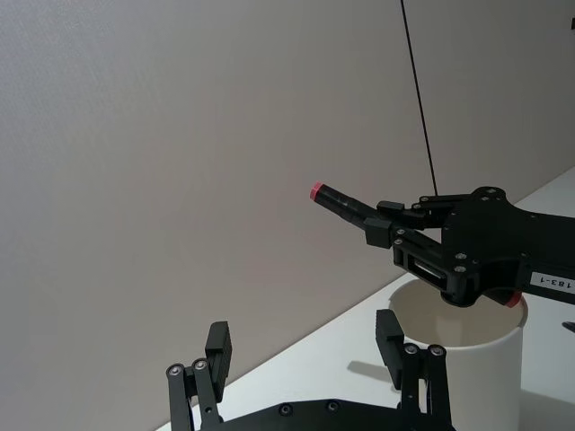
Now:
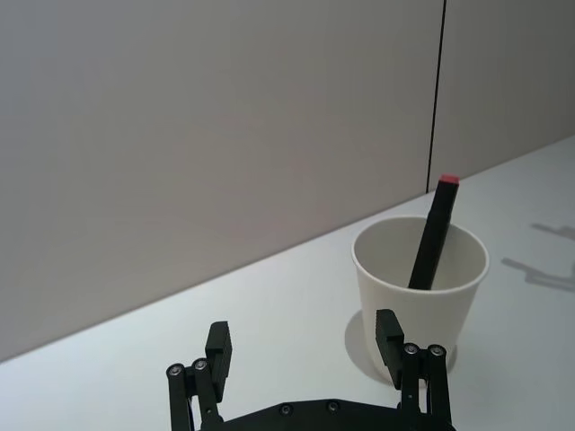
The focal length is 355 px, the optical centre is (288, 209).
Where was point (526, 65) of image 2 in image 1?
[509, 113]
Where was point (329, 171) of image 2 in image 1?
[349, 243]
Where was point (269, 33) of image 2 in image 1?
[272, 133]
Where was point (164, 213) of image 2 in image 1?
[201, 309]
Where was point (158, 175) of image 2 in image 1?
[191, 274]
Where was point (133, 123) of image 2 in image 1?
[165, 231]
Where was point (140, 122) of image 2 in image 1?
[171, 229]
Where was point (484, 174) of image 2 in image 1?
hidden
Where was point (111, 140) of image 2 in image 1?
[147, 249]
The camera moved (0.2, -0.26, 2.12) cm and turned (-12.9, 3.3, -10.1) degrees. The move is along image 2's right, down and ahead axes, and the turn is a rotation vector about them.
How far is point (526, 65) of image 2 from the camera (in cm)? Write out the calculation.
Match in image 1: (509, 113)
Lens distortion: small
Corrected for the turn = (509, 113) rotated by (12.9, -3.3, 10.1) degrees = (518, 68)
Shift in x = 518 - 526 = -8 px, too small to triangulate
Depth by eye: about 53.2 cm
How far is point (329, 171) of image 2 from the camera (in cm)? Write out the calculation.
Match in image 1: (349, 243)
Lens distortion: small
Corrected for the turn = (349, 243) rotated by (12.9, -3.3, 10.1) degrees = (328, 172)
Shift in x = 328 - 329 = -1 px, too small to triangulate
Depth by eye: about 43.4 cm
